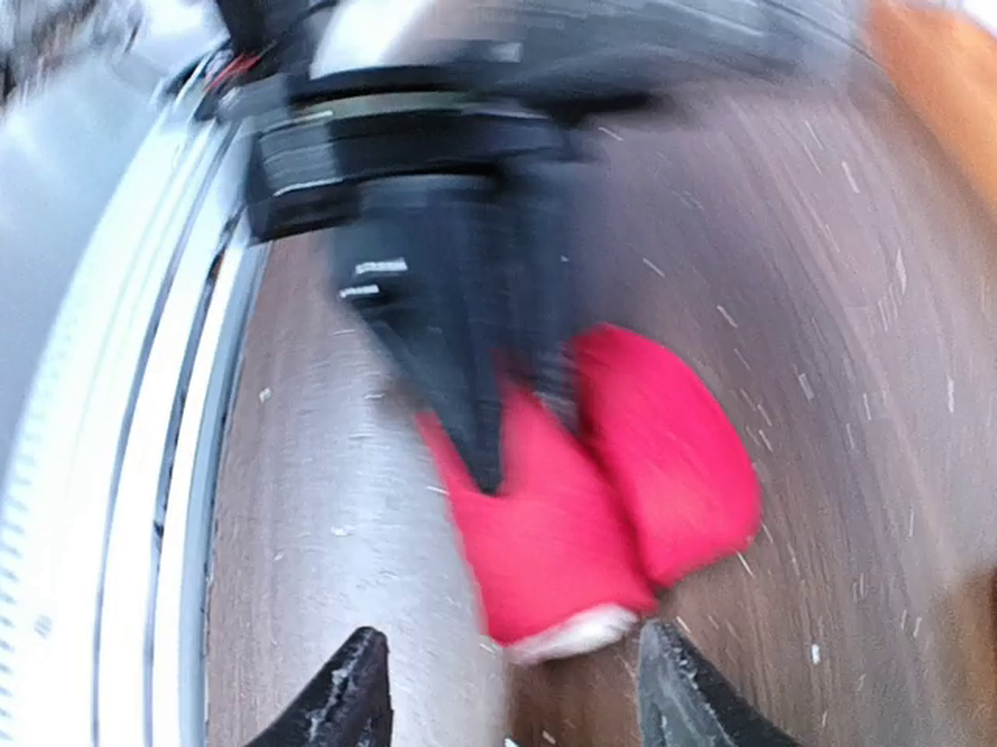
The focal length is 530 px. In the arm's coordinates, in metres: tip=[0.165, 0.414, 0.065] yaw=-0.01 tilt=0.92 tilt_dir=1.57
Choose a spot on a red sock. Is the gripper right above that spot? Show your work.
Red sock: pixel (665, 444)
Where the gripper would land: (515, 652)
Error right in the picture ≈ 0.043 m
Error up in the picture ≈ 0.055 m
Picture right, in the arm's axes = (cos(yaw), sin(yaw)) = (cos(-0.01), sin(-0.01)) = (1.000, -0.010)
Picture up, in the arm's axes = (-sin(yaw), cos(yaw)) = (0.010, 1.000)
Move = error right × picture right + error up × picture up = 0.043 × (1.000, -0.010) + 0.055 × (0.010, 1.000) = (0.044, 0.055) m
New position = tip + move = (0.165, 0.414) + (0.044, 0.055) = (0.209, 0.469) m
Length of the move = √(0.044² + 0.055²) = 0.070 m
Lined up (within 0.02 m)? 0.070 ≥ 0.02, so no
